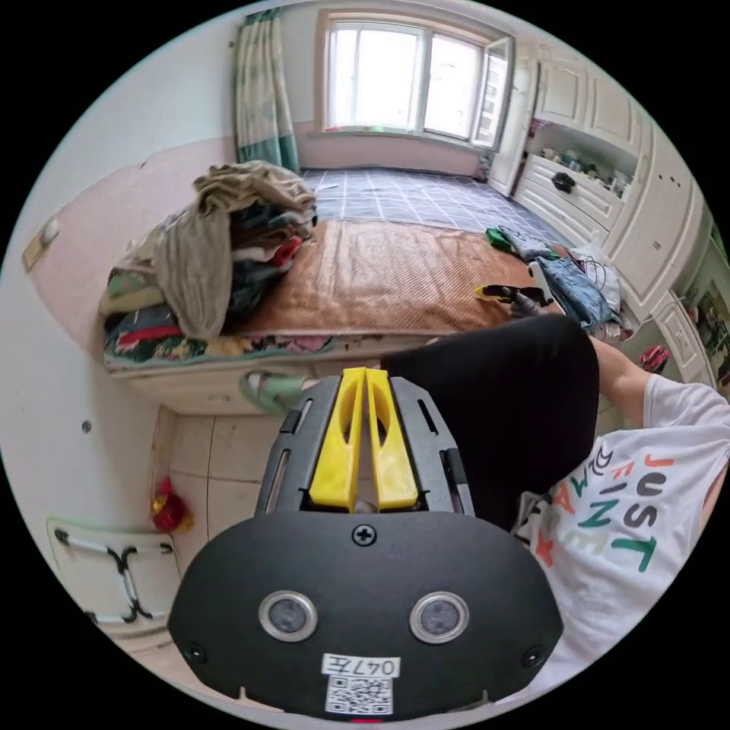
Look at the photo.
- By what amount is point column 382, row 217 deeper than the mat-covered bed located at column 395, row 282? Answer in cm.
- Roughly 49 cm farther from the camera.
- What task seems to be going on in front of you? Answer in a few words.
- Sorting or folding clothes
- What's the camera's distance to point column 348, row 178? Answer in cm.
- 245 cm from the camera.
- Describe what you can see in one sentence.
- A black gripper with yellow fingers is held in front of a bed with piles of clothes on it, beside a person in a white printed t-shirt and black bottoms, with a bright window and white cabinets in the background.
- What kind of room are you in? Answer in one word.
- Bedroom
